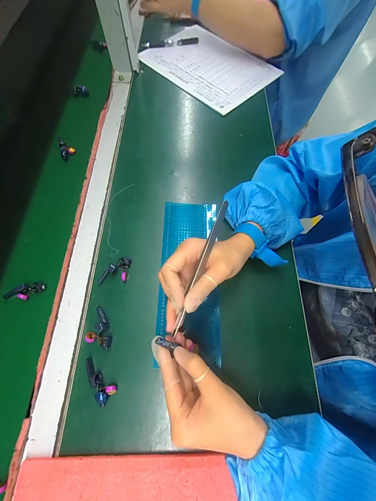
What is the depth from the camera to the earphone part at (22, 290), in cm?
29.7
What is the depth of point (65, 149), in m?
0.393
